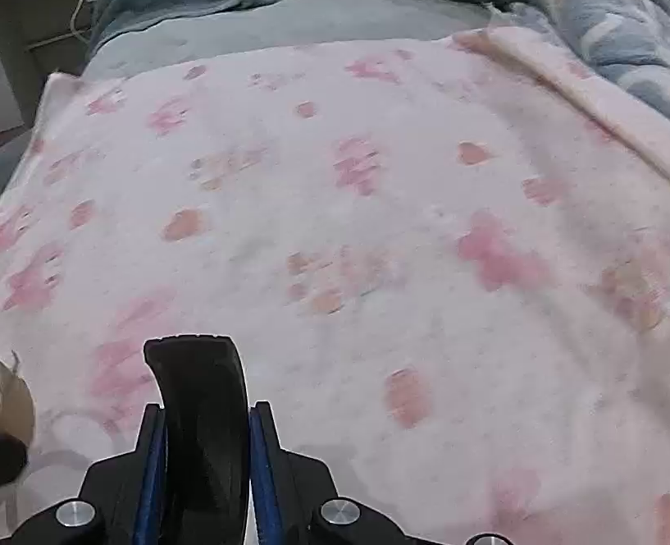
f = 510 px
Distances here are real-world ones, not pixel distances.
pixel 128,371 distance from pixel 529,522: 18 cm.
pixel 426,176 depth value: 33 cm.
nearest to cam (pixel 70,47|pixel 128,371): Pixel 128,371.
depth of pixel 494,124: 38 cm.
